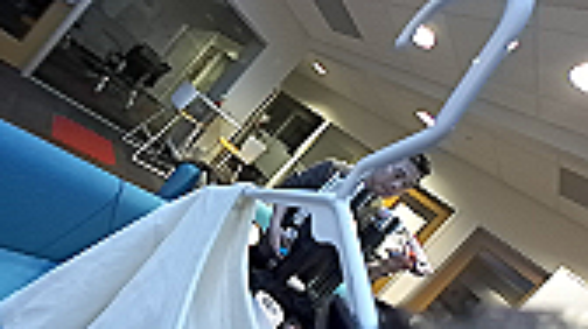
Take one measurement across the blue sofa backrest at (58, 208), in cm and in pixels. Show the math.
Physical size ≈ 29.7 cm
Endpoints: (37, 252), (82, 161)
Apparent size = √((82 − 37)² + (252 − 161)²) = 102 px
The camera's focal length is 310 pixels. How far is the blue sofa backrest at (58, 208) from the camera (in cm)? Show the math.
Depth = focal length × physical size ÷ apparent size = 310 × 29.7 ÷ 102 = 90.3 cm
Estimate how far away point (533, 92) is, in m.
2.315
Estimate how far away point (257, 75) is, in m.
4.185
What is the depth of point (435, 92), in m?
3.069
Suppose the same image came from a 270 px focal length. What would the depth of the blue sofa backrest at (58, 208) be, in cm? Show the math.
Depth = focal length × physical size ÷ apparent size = 270 × 29.7 ÷ 102 = 78.6 cm
